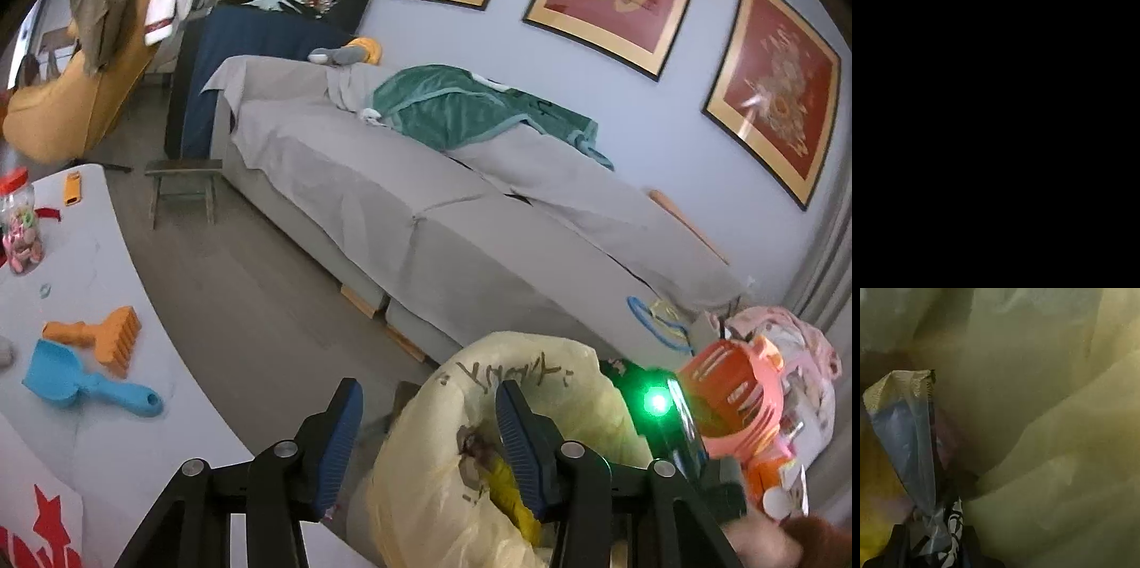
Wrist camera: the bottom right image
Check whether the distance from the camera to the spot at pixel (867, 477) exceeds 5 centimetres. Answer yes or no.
Yes.
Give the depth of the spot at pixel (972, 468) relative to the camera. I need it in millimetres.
It's about 123 millimetres away.
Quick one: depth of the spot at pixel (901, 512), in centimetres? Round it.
The camera is 10 centimetres from the spot at pixel (901, 512).
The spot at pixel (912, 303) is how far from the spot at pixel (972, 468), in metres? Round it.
It comes to 0.07 metres.
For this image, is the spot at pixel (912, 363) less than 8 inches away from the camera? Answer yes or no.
Yes.
